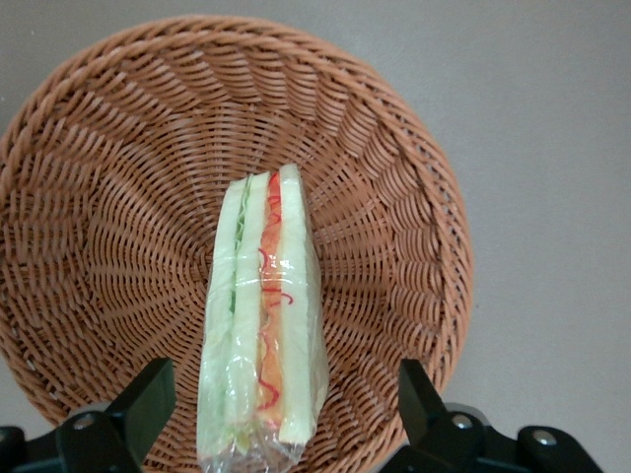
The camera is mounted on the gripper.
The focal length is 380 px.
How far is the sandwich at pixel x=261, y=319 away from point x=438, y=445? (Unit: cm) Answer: 9.9 cm
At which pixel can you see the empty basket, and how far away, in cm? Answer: I can't spot any empty basket.
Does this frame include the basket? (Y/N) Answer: Y
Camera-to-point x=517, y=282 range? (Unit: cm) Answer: 26.8 cm
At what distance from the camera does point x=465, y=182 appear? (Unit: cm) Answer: 25.9 cm
